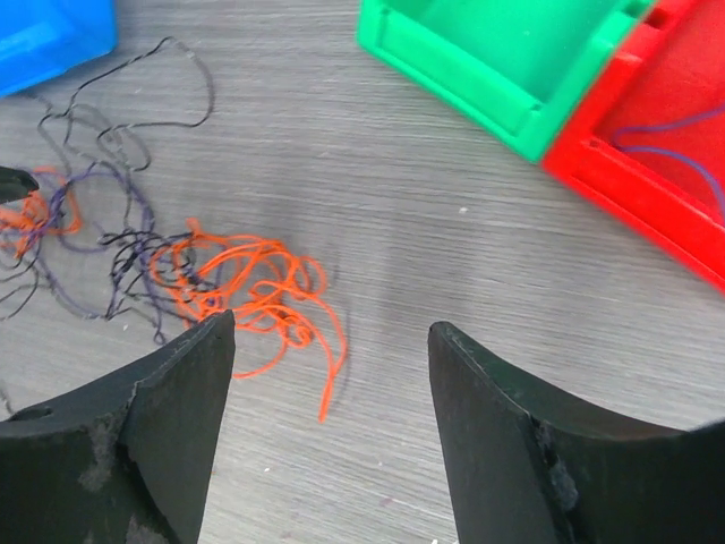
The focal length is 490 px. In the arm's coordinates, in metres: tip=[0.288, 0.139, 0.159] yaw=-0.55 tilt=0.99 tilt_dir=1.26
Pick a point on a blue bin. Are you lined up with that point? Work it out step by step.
Blue bin: at (41, 31)
Going straight down, the gripper lands at: (418, 318)
Gap right in the picture ~ -0.230 m
Gap up in the picture ~ 0.182 m
Picture right, in the arm's axes = (cos(yaw), sin(yaw)) = (cos(-0.55), sin(-0.55)) = (0.853, -0.523)
Picture up, in the arm's axes = (-sin(yaw), cos(yaw)) = (0.523, 0.853)
Move = gap right * picture right + gap up * picture up = -0.230 * (0.853, -0.523) + 0.182 * (0.523, 0.853) = (-0.101, 0.276) m
New position = tip + move = (0.288, 0.139) + (-0.101, 0.276) = (0.187, 0.415) m
Length of the move = sqrt((-0.101)**2 + 0.276**2) = 0.294 m
Lined up (within 0.02 m)? 0.294 >= 0.02, so no
